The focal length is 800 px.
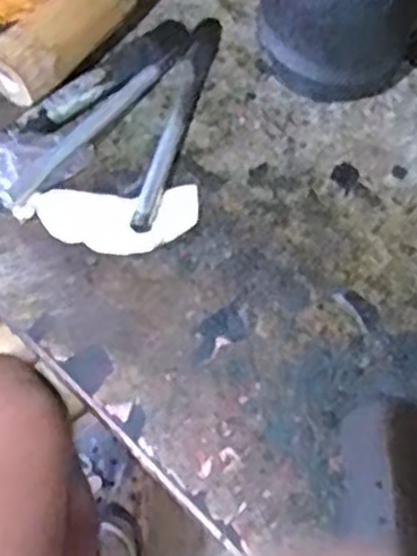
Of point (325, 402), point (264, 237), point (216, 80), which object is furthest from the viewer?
point (216, 80)

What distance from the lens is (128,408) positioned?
0.461 meters

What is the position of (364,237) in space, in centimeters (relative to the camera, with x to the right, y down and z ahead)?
(9.9, -2.6, 51.1)

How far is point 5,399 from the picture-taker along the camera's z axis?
1.630ft

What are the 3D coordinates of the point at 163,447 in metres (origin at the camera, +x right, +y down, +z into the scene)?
(-0.025, 0.094, 0.452)

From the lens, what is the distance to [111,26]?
0.566 meters

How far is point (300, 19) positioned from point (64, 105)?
6.83 inches

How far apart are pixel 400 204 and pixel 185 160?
14.5 cm

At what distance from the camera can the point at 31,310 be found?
49.0cm

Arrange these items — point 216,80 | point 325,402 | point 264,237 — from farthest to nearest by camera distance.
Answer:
point 216,80 → point 264,237 → point 325,402

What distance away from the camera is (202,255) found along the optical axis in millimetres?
504

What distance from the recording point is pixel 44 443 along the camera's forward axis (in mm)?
510

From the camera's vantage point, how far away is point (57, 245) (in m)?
0.509

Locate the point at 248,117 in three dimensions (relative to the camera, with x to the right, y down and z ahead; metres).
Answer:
(0.028, -0.113, 0.554)

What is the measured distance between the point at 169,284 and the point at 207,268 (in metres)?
0.026

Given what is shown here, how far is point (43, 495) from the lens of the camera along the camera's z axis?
501 millimetres

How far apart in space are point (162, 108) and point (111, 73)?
4.6 centimetres

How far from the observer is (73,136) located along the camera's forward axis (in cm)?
52.8

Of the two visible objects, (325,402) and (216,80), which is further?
(216,80)

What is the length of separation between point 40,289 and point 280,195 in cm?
16.7

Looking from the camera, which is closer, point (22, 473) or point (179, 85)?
point (22, 473)

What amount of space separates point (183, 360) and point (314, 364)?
77 mm

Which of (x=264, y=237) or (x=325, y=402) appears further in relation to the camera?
(x=264, y=237)
